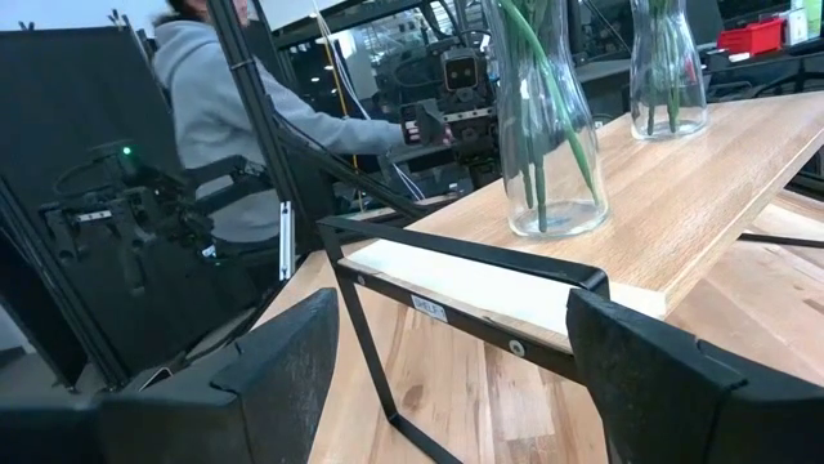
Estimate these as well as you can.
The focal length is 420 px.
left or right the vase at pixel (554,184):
right
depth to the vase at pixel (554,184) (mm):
234
